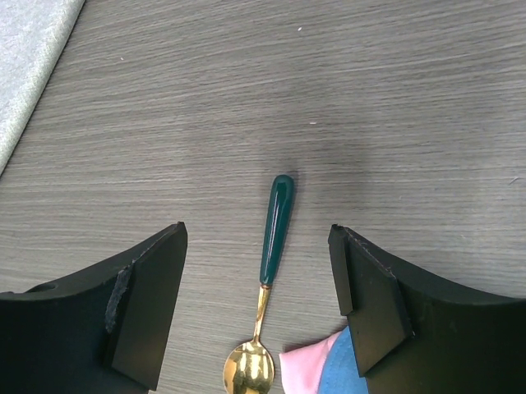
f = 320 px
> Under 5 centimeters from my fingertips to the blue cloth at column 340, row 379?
no
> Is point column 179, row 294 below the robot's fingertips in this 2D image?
yes
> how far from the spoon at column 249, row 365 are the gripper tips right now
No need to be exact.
15 centimeters
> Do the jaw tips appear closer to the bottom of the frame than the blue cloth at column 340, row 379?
no
